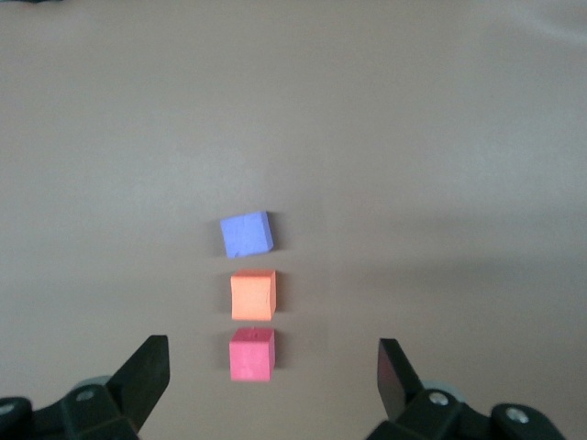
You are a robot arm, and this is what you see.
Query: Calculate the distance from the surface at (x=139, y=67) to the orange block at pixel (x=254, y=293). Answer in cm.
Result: 40.5cm
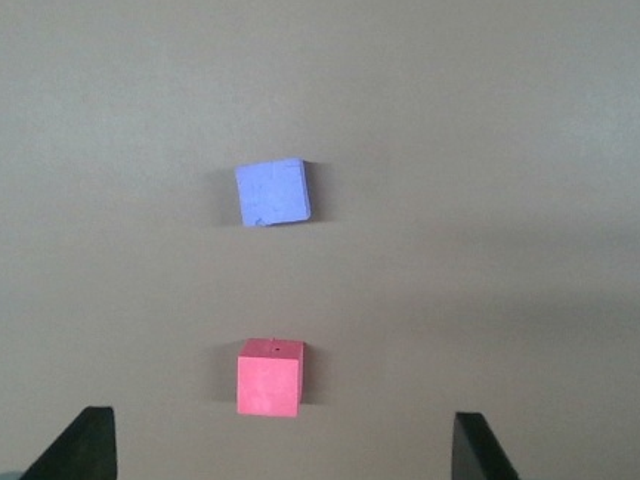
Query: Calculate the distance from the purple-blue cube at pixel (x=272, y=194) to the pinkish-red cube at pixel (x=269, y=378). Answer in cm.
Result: 18.1cm
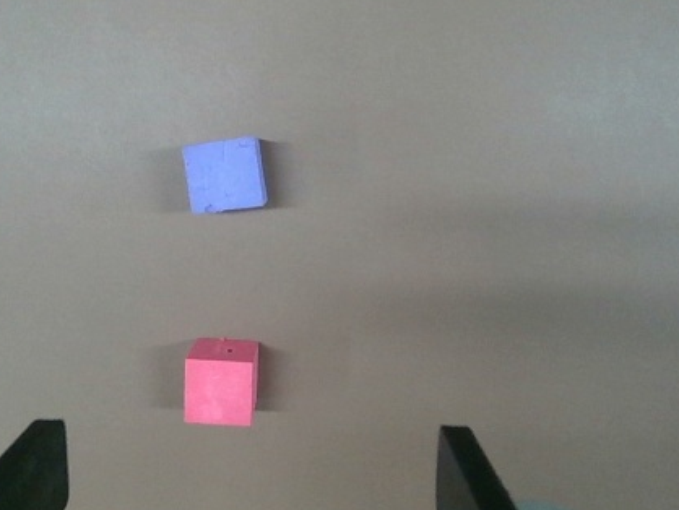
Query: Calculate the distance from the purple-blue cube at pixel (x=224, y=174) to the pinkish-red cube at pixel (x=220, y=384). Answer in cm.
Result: 18.3cm
